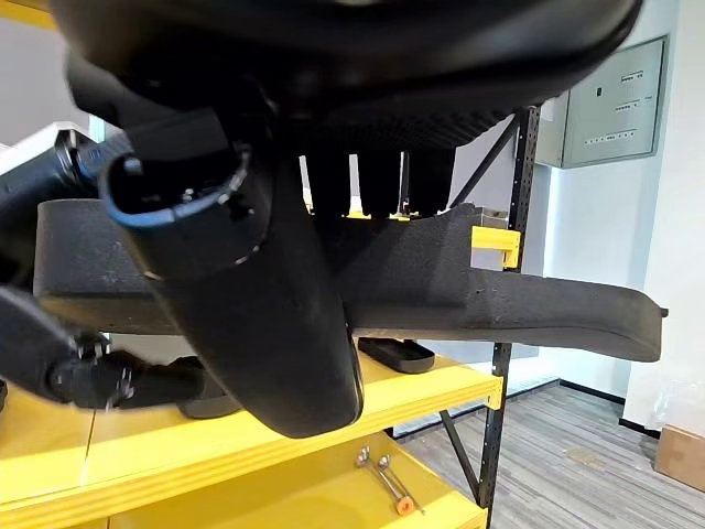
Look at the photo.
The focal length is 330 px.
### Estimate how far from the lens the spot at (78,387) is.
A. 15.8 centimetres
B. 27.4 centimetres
A.

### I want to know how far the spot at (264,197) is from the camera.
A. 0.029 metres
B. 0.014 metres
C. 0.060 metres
C.

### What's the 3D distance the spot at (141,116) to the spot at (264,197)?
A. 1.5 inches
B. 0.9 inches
B.

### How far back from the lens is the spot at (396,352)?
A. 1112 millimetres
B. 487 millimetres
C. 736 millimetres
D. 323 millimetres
C.

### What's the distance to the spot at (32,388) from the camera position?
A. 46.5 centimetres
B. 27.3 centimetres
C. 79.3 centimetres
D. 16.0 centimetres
D.

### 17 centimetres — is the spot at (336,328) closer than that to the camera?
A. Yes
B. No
A.

